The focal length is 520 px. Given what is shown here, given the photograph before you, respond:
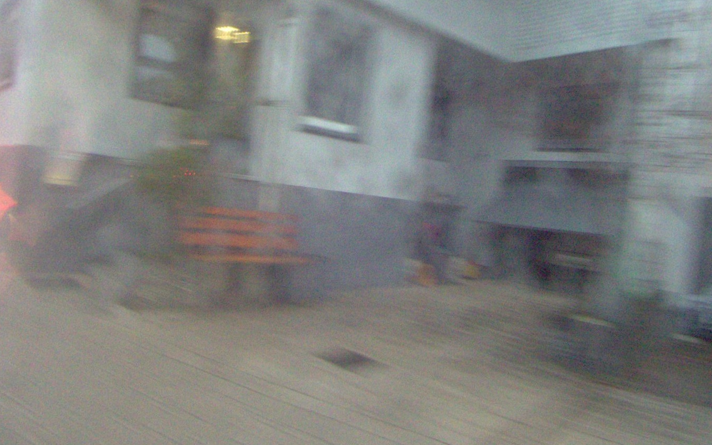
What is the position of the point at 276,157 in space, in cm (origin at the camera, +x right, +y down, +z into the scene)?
(-96, -76, 623)

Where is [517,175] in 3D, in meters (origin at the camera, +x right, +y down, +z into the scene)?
(3.54, -1.01, 11.36)

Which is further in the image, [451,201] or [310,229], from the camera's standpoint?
[451,201]

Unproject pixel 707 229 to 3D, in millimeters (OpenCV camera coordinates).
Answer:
(5218, 96, 7772)

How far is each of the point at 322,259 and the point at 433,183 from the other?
429 centimetres

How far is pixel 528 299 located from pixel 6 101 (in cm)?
811

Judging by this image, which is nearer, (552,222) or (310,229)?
(310,229)

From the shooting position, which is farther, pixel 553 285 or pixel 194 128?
pixel 553 285

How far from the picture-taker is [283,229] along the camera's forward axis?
630 centimetres

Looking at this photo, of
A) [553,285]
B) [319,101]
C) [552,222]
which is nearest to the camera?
[319,101]

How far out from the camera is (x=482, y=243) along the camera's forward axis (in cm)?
1022

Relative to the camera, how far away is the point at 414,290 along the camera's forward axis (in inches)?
310

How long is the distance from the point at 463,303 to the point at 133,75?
210 inches

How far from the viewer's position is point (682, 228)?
6985 millimetres

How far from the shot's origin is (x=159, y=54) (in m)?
6.98

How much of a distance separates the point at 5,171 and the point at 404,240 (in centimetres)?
539

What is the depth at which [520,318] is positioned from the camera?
22.6ft

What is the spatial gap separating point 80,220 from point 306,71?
10.8 ft

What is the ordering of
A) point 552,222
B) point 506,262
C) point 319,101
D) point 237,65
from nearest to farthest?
point 237,65 → point 319,101 → point 552,222 → point 506,262

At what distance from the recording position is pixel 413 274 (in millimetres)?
8106

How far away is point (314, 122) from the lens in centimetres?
677

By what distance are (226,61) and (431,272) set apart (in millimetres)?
4348

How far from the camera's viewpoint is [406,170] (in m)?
7.77
